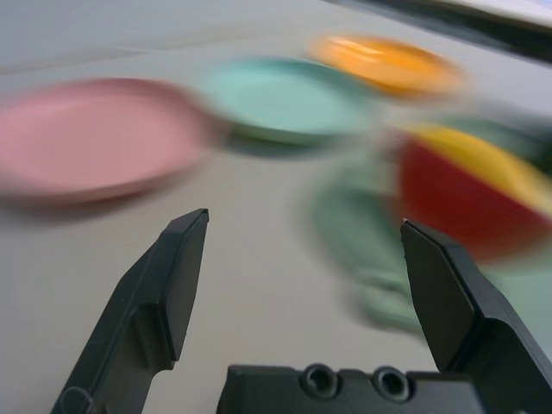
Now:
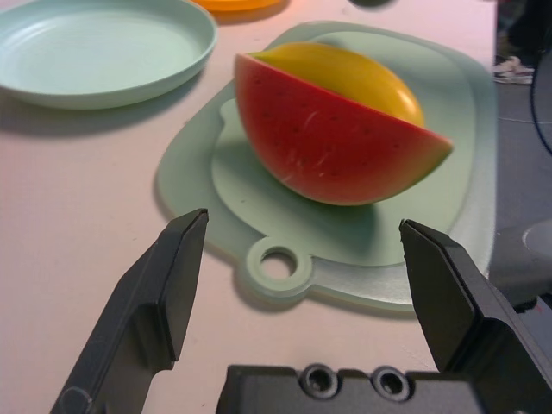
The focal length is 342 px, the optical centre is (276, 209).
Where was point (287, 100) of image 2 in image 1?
[431, 166]
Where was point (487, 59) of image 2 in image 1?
out of view
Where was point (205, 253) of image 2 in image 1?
[334, 269]
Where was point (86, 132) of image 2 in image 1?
[257, 157]
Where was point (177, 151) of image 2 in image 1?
[323, 187]
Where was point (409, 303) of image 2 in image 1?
hidden
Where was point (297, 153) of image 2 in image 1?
[430, 211]
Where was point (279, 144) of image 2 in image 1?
[414, 200]
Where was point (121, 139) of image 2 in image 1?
[281, 168]
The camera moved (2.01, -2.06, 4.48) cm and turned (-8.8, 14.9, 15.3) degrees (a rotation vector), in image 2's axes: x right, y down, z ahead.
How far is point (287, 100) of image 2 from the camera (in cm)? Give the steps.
In image 1: (431, 166)
Lens distortion: small
Corrected for the turn = (431, 166) rotated by (8.8, -14.9, -15.3) degrees = (315, 90)
Parallax in x = 315 − 287 = 28 px
Pixels from centre = 315 − 276 = 39 px
Depth = (focal length × move right − pixels from centre × move ahead) / parallax = (342 × 2.01 − 39 × 4.48) / 28 = (687.42 − 174.72) / 28 = 512.7 / 28 = 18.3 cm
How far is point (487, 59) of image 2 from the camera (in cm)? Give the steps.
In image 1: out of view, so can't triangulate
Estimated depth ≈ 32.5 cm
